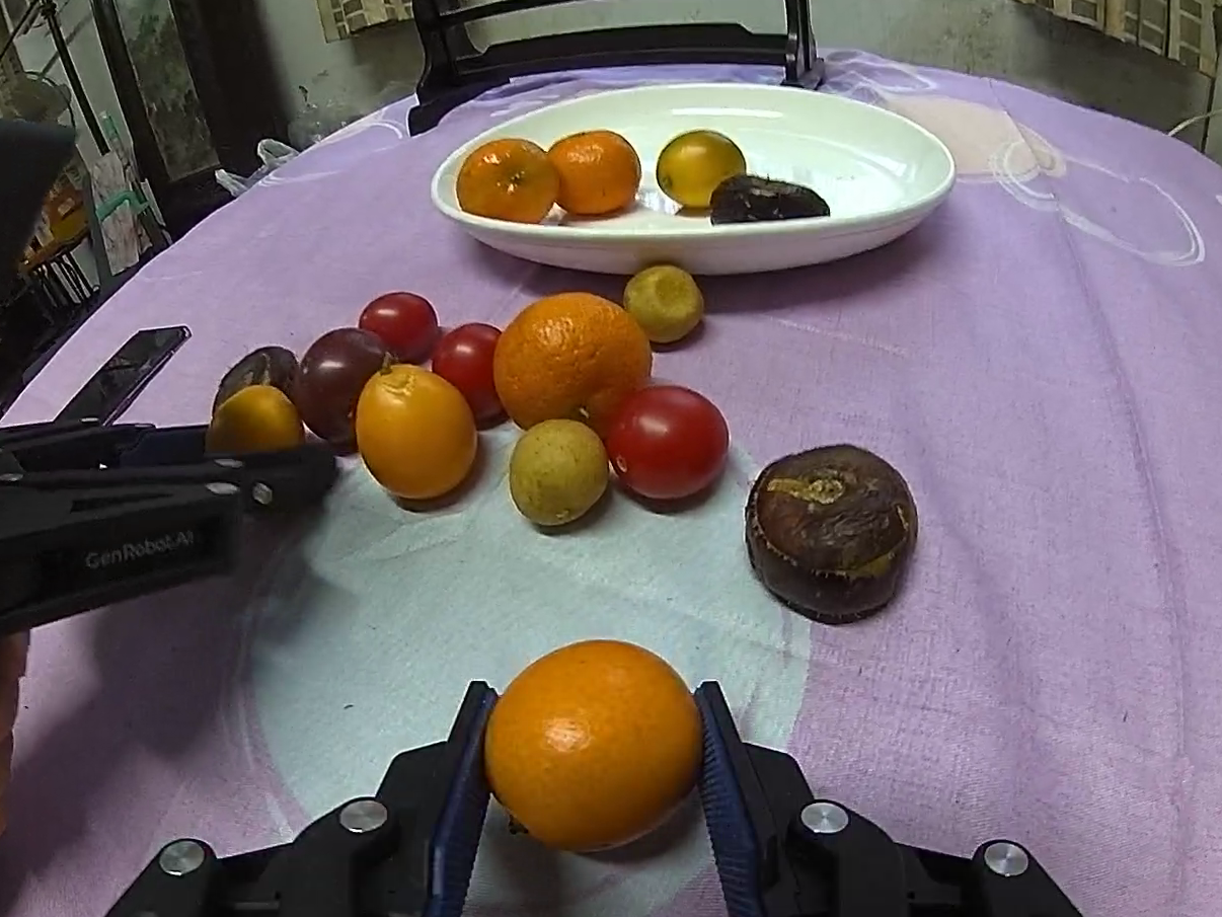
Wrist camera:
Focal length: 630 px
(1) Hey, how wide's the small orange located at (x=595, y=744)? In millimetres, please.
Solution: 37 millimetres.
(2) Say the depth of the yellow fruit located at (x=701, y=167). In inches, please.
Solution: 9.0 inches.
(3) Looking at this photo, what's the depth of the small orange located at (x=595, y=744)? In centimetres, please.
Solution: 9.2 centimetres.
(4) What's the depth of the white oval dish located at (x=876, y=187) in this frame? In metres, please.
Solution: 0.252 metres.
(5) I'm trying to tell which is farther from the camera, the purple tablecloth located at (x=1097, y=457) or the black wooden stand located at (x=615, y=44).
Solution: The black wooden stand.
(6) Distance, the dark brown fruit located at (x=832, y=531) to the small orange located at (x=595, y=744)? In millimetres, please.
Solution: 70 millimetres.
